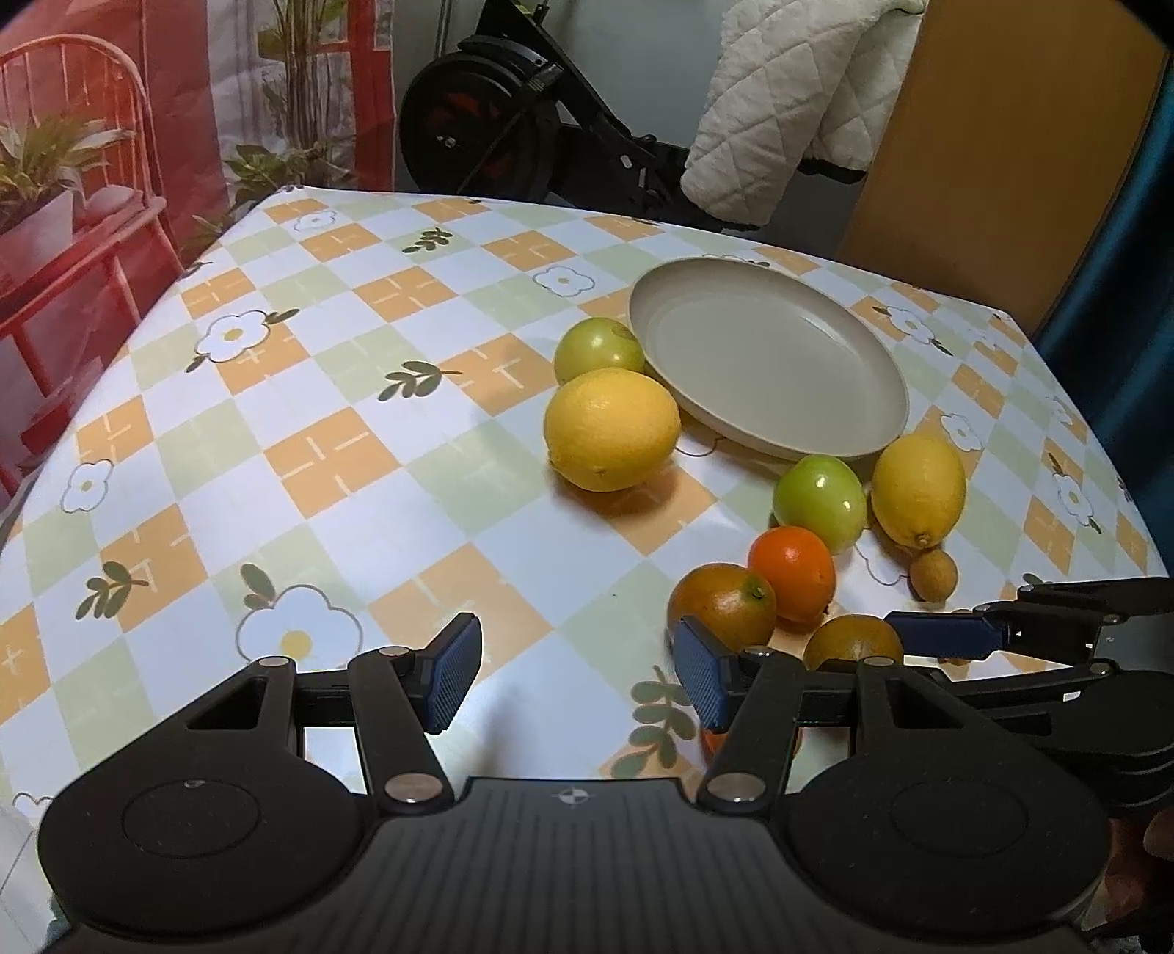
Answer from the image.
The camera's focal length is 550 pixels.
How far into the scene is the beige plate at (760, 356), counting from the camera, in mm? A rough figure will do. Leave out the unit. 346
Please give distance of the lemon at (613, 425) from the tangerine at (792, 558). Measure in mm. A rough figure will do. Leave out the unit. 96
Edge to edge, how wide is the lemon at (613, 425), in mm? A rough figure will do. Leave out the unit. 63
